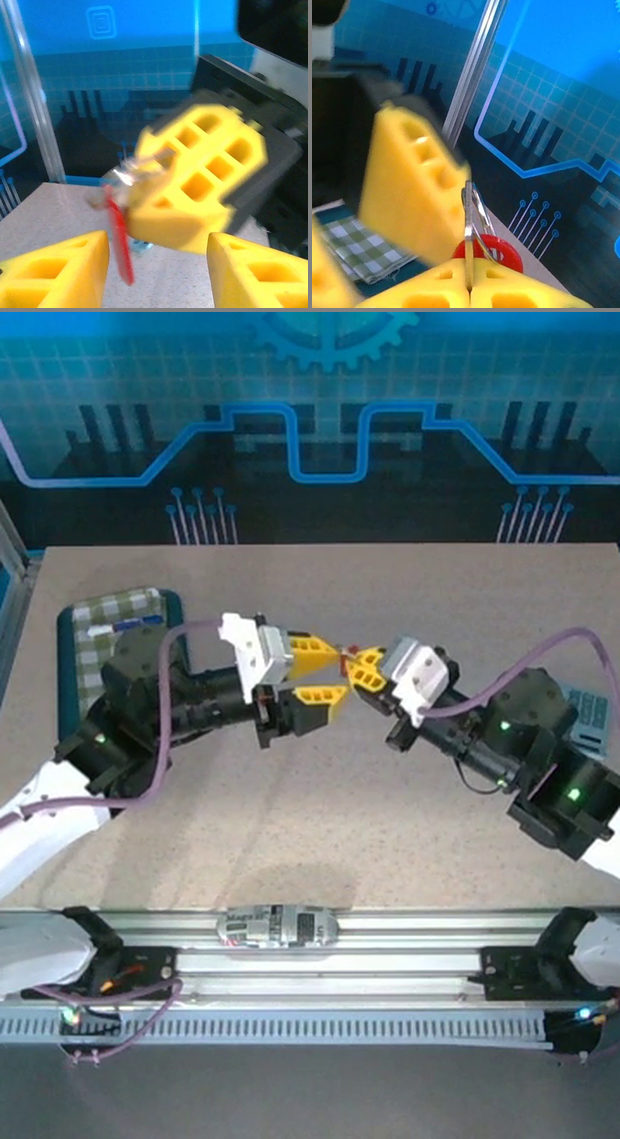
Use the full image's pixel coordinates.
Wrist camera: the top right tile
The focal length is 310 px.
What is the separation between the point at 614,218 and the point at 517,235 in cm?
25.2

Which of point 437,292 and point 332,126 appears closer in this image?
point 437,292

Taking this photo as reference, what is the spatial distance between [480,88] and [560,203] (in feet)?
1.30

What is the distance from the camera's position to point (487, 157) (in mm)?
866

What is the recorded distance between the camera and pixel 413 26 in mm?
726

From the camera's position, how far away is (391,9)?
0.68 meters

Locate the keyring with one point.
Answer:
[489,246]

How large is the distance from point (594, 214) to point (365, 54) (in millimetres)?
606

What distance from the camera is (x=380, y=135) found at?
0.12 m

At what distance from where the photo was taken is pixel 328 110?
0.13 m

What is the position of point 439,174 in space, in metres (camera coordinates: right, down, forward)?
(-0.010, 0.008, 0.118)

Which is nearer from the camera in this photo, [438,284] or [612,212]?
[438,284]

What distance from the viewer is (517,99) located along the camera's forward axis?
790 mm

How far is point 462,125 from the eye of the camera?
942 mm

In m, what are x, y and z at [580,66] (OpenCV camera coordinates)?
(0.246, -0.188, 0.667)

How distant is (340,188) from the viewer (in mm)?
150

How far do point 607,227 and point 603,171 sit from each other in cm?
11.3

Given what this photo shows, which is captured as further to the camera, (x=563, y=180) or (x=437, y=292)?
(x=563, y=180)
